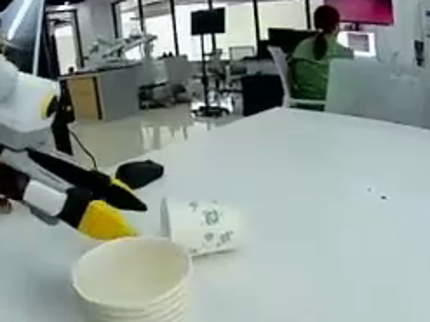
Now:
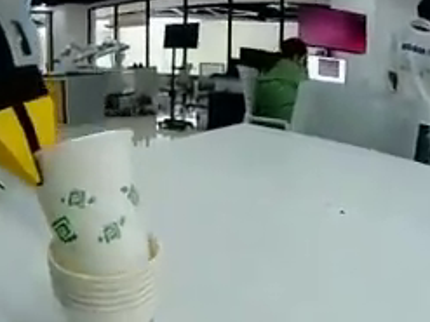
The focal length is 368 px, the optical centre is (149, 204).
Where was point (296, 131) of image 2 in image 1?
[333, 111]
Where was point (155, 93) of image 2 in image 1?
[188, 81]
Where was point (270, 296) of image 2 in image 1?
[313, 298]
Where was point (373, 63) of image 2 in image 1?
[401, 34]
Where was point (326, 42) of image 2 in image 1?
[353, 16]
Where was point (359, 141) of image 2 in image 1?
[396, 118]
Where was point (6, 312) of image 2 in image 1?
out of view
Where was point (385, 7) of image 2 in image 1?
out of view
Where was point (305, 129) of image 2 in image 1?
[341, 109]
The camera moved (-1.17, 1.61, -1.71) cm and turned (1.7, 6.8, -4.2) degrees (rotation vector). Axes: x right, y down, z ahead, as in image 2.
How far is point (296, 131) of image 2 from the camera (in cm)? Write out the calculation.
Same point in image 1: (333, 111)
Lens distortion: too large to triangulate
Depth: about 115.7 cm
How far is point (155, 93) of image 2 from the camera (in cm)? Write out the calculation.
Same point in image 1: (188, 81)
Lens distortion: too large to triangulate
Depth: about 530.7 cm
